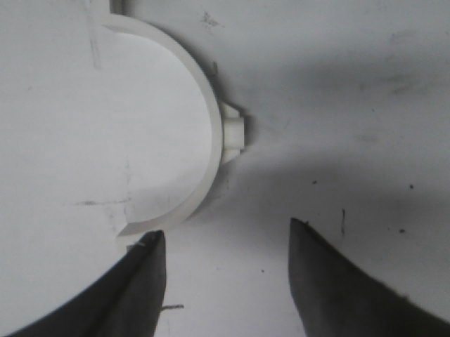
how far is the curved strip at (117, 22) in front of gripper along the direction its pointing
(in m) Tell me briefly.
0.105 meters from the fingertips.
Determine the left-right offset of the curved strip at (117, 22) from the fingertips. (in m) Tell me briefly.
About 0.061 meters to the left.
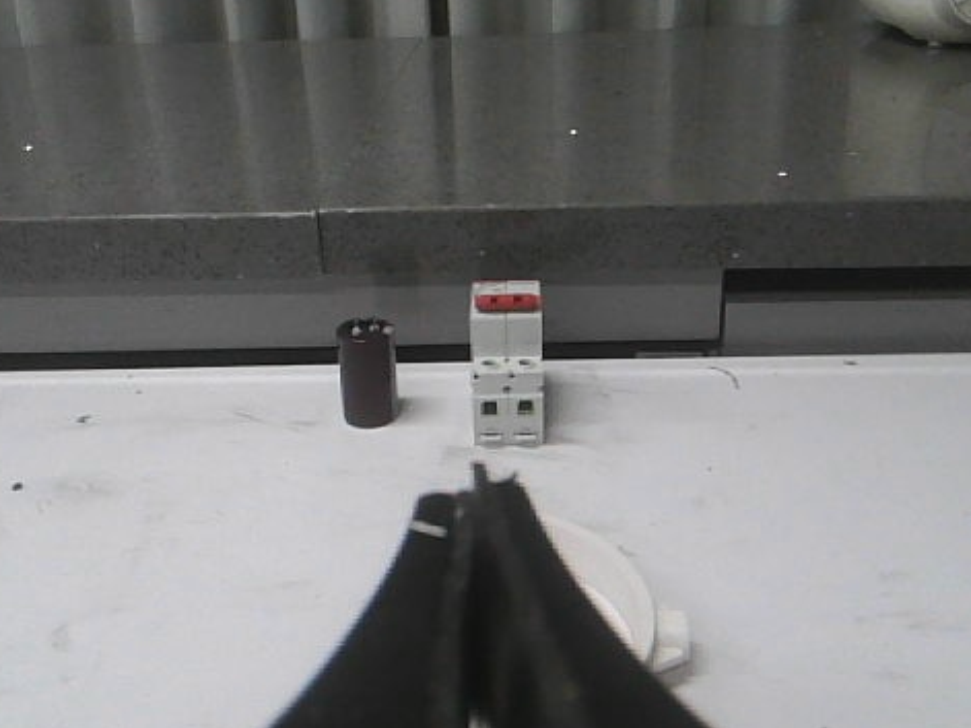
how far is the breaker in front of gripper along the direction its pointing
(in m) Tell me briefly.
0.349 meters from the fingertips.
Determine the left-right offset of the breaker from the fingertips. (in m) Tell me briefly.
About 0.019 meters to the right.
